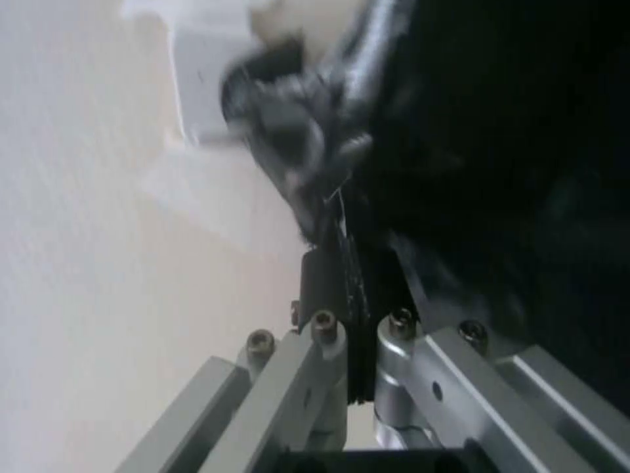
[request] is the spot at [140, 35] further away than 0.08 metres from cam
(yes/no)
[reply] Yes
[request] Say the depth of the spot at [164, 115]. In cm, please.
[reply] Close to 18.5 centimetres.
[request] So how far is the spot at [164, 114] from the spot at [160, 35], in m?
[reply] Somewhere around 0.032 metres.
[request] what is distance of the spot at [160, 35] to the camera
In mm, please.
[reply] Estimated at 168 millimetres.
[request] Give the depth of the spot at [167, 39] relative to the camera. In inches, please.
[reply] 6.6 inches from the camera.
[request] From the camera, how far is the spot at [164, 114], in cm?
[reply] The depth is 18.4 centimetres.
